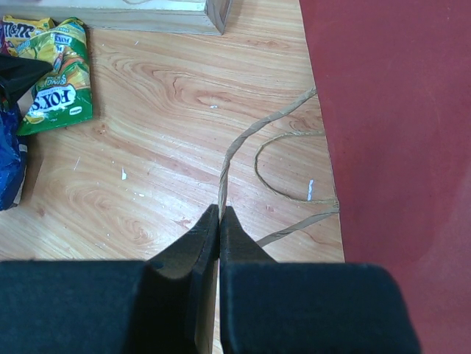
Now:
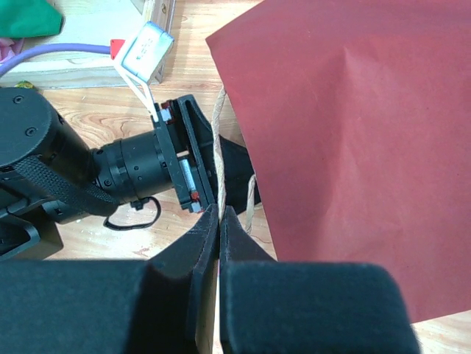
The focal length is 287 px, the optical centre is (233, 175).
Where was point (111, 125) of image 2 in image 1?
[163, 79]
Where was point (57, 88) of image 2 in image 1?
[109, 28]
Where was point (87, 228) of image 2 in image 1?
[132, 187]
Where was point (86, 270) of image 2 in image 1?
on the gripper
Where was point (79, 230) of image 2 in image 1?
[123, 188]
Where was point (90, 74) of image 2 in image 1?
[144, 17]
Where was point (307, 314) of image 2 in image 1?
on the gripper
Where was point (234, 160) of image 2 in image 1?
moved
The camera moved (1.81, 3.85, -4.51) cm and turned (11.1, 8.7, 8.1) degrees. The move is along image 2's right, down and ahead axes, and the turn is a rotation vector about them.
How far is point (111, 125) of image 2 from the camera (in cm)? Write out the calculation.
In image 1: (163, 79)
Lens distortion: small
Without the rotation = (163, 79) rotated by (-11.1, -8.7, -8.1) degrees = (109, 148)
Disparity in y = 148 - 125 = 23 px
Pixels from centre = 148 - 175 = -27 px
Depth = (focal length · move down - pixels from centre · move ahead) / disparity = (287 · 3.85 - (-27) · (-4.51)) / 23 = (1104.95 - 121.77) / 23 = 983.18 / 23 = 42.7 cm
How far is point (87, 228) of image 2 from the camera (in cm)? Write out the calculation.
In image 1: (132, 187)
Lens distortion: small
Without the rotation = (132, 187) rotated by (-11.1, -8.7, -8.1) degrees = (83, 266)
Disparity in y = 266 - 228 = 38 px
Pixels from centre = 266 - 175 = 91 px
Depth = (focal length · move down - pixels from centre · move ahead) / disparity = (287 · 3.85 - 91 · (-4.51)) / 38 = (1104.95 - (-410.41)) / 38 = 1515.36 / 38 = 39.9 cm
